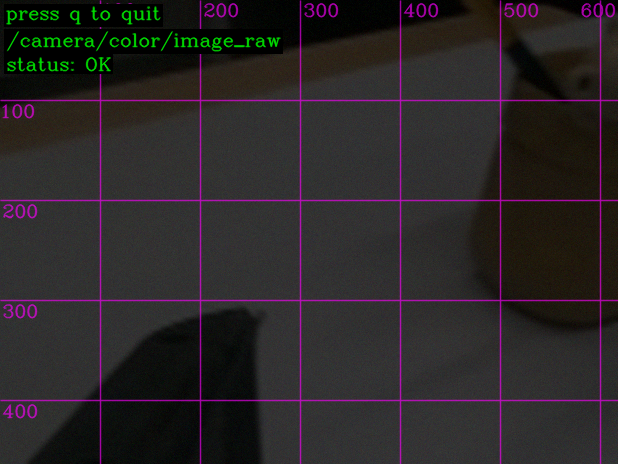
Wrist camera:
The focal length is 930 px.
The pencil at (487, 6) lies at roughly 0.298 meters from the camera.
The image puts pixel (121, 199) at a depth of 0.404 meters.
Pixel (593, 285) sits 0.307 meters from the camera.
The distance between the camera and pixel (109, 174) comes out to 0.425 meters.
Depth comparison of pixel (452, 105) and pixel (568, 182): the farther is pixel (452, 105).
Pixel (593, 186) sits 0.293 meters from the camera.
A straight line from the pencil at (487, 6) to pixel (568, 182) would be 0.061 meters long.
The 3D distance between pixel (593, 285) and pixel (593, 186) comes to 0.036 meters.
